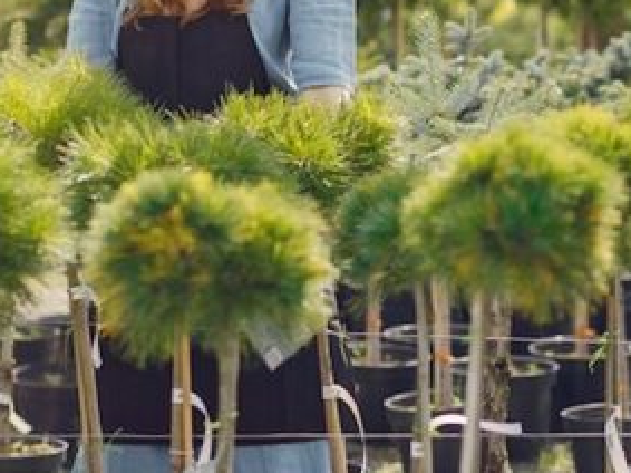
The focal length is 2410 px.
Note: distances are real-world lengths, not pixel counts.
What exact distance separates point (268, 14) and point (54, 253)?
3.26 feet

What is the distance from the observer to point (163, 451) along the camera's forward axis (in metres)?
3.96

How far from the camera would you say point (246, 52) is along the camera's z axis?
4058 millimetres

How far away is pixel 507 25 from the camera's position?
9.91 meters

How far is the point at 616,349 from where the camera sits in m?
4.84

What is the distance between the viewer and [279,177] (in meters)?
3.40

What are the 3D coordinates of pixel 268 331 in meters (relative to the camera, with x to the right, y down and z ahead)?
(-0.07, 0.13, 3.42)

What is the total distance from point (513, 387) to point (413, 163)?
116 inches

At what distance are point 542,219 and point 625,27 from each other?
236 inches

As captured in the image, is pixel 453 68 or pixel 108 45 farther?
pixel 453 68

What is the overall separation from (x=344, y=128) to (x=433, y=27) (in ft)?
4.31

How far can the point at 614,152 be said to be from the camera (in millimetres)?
3393

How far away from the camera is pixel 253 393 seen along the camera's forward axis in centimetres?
388

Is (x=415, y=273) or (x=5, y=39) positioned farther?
(x=5, y=39)

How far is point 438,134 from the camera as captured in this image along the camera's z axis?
4.76 meters

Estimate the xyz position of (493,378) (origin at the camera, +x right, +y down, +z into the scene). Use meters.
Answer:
(0.38, 0.30, 5.15)

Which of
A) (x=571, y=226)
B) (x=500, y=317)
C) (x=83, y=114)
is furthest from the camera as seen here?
(x=500, y=317)

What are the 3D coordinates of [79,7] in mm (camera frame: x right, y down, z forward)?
(-404, -392, 4157)

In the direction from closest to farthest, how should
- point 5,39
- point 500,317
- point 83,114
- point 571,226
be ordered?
point 571,226
point 83,114
point 500,317
point 5,39

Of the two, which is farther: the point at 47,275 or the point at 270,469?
the point at 270,469

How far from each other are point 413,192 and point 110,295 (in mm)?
437

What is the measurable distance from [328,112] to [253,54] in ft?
1.25

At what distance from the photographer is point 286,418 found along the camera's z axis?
3.89m
